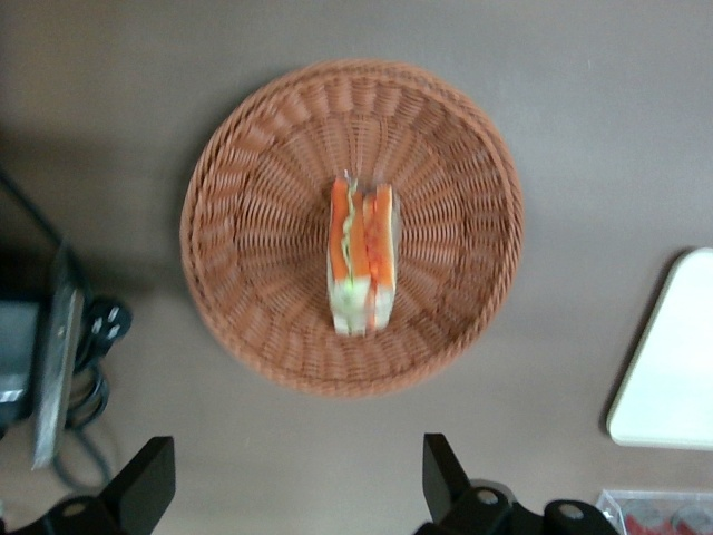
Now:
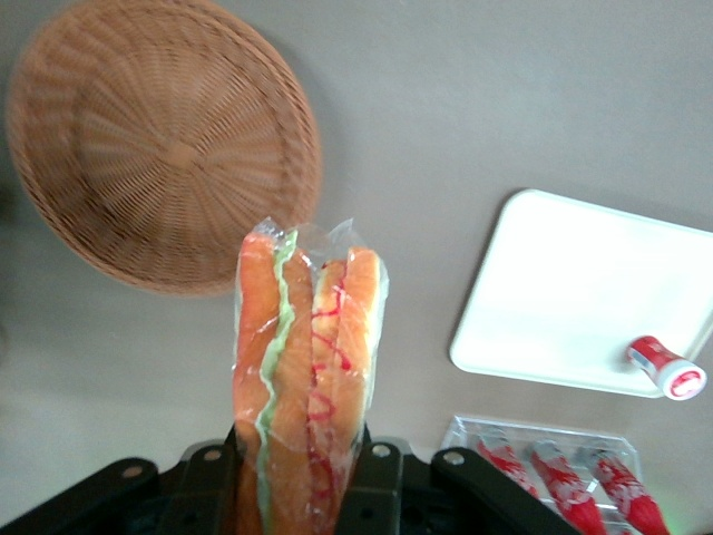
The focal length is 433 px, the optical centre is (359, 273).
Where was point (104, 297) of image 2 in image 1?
[240, 400]
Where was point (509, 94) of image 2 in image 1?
[685, 152]
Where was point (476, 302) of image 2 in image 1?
[637, 369]
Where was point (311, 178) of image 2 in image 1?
[511, 255]
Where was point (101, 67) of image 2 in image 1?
[279, 143]
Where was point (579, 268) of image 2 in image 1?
out of view
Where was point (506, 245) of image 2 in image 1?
[671, 307]
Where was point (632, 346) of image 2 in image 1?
out of view
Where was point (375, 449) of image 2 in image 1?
on the gripper
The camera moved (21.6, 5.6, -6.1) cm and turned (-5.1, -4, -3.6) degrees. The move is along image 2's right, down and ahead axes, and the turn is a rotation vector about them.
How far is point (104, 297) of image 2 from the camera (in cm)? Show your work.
Match in image 1: (240, 400)
Lens distortion: small
With the camera's turn undone = (240, 400) rotated by (5.1, 4, 3.6) degrees = (268, 351)
Disparity in x = 268 − 104 = 164 px
Pixels from centre = 268 − 359 = -91 px
Depth = (focal length × move right − pixels from centre × move ahead) ÷ disparity = (433 × 21.6 − (-91) × (-6.1)) ÷ 164 = (9352.8 − 555.1) ÷ 164 = 8797.7 ÷ 164 = 53.6 cm
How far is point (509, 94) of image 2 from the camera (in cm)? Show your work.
Match in image 1: (685, 152)
Lens distortion: small
With the camera's turn undone = (685, 152) rotated by (5.1, 4, 3.6) degrees = (755, 124)
Disparity in x = 755 − 509 = 246 px
Pixels from centre = 755 − 359 = 396 px
Depth = (focal length × move right − pixels from centre × move ahead) ÷ disparity = (433 × 21.6 − 396 × (-6.1)) ÷ 246 = (9352.8 − (-2415.6)) ÷ 246 = 11768.4 ÷ 246 = 47.8 cm
